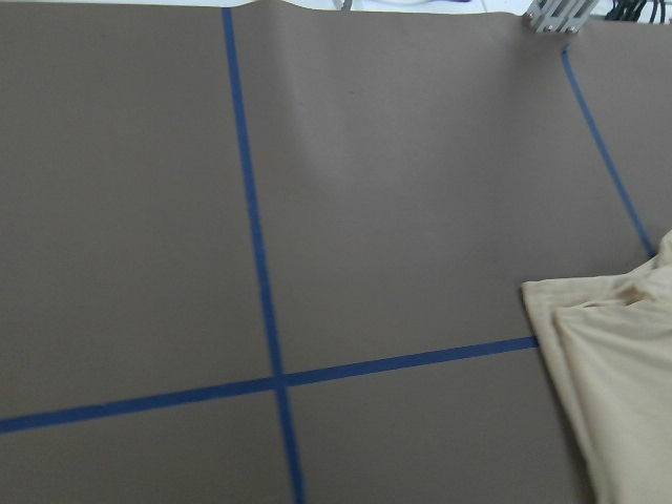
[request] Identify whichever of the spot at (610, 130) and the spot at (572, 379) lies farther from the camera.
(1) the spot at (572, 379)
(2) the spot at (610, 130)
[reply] 2
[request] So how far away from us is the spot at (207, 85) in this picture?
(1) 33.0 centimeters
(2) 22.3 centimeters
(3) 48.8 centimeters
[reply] 3
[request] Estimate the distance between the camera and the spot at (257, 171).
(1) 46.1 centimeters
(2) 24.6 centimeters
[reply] 1
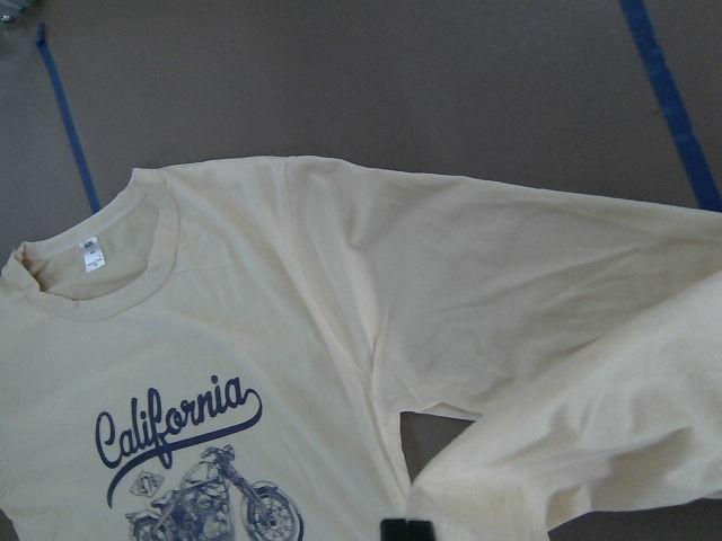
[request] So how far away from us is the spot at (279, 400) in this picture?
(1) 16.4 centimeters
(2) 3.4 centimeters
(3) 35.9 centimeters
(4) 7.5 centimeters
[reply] 3
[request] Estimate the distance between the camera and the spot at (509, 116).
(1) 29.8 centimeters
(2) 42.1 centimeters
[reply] 1
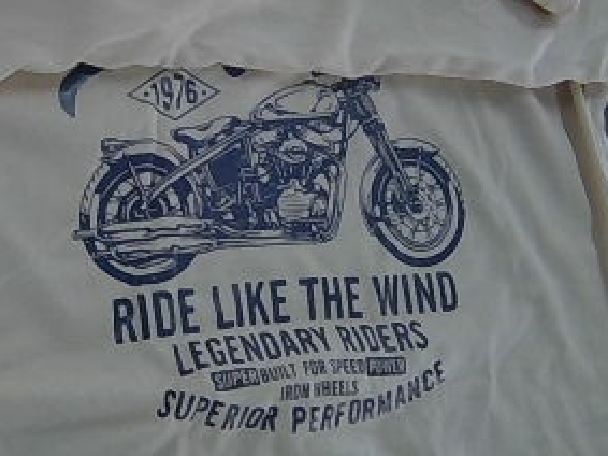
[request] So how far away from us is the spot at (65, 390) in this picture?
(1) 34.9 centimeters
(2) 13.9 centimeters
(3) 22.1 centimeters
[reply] 1
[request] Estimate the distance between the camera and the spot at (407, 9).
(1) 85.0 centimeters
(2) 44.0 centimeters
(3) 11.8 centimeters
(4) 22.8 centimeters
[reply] 2
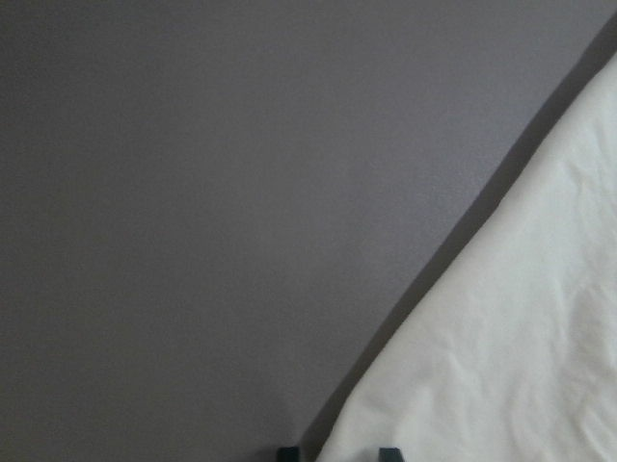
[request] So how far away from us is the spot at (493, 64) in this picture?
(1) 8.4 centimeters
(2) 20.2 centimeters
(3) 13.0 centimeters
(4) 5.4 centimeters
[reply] 2
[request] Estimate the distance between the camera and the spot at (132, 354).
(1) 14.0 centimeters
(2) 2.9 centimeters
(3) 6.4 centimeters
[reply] 1
